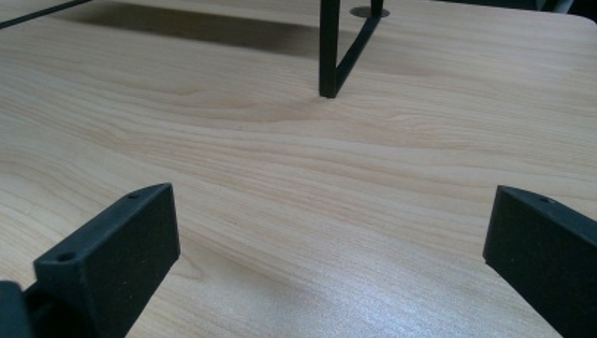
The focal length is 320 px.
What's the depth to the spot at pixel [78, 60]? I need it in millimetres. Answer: 377 mm
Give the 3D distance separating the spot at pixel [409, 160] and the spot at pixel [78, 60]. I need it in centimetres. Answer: 38.9 cm
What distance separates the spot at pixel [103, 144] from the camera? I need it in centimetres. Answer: 25.9 cm
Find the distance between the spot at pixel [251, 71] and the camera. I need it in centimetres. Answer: 35.2 cm
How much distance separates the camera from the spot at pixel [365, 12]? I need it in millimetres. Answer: 518 mm
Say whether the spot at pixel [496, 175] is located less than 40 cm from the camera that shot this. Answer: Yes
